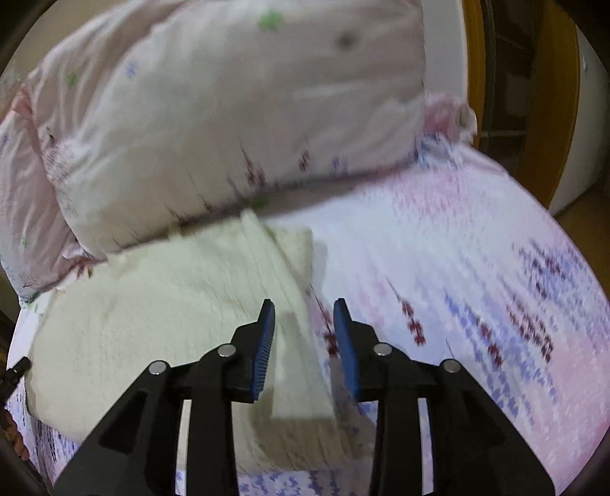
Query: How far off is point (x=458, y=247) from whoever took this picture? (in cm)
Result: 17.9 centimetres
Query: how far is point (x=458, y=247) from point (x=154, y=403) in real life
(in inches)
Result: 9.1 inches
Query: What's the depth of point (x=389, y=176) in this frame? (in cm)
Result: 26.9 centimetres
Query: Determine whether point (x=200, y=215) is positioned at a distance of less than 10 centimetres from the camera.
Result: no
